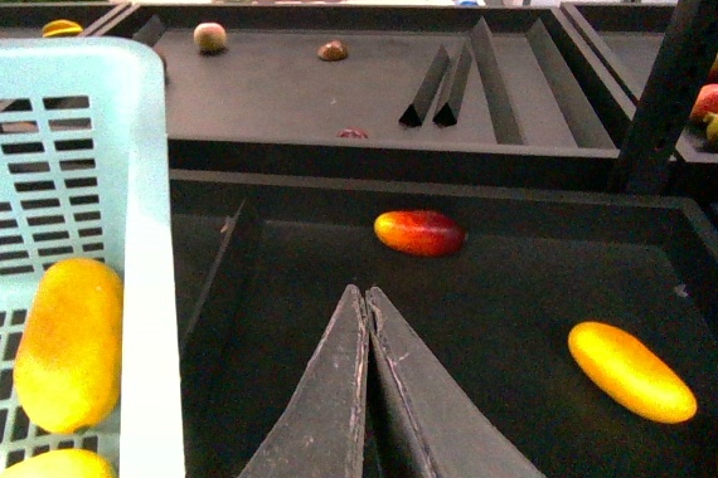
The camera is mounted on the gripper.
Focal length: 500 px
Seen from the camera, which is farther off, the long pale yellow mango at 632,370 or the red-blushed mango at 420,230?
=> the red-blushed mango
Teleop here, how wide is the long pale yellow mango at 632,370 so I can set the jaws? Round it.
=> about 6 cm
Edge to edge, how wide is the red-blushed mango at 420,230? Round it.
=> about 6 cm
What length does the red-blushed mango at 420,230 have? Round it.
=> about 12 cm
